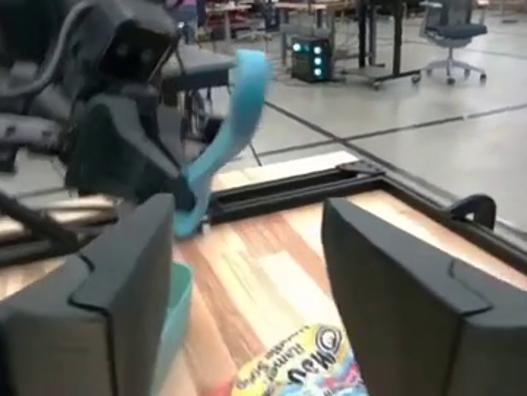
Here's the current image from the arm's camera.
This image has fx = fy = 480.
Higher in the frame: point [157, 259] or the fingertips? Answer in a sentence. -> In the frame, the fingertips appear higher than point [157, 259].
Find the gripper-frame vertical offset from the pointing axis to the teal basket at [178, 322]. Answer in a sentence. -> The gripper should go 265 millimeters down.
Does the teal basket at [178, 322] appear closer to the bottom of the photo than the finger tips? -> Yes.
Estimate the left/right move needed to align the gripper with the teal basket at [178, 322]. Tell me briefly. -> Approximately 37 millimeters to the left.
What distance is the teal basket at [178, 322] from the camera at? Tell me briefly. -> Maybe 447 millimeters.
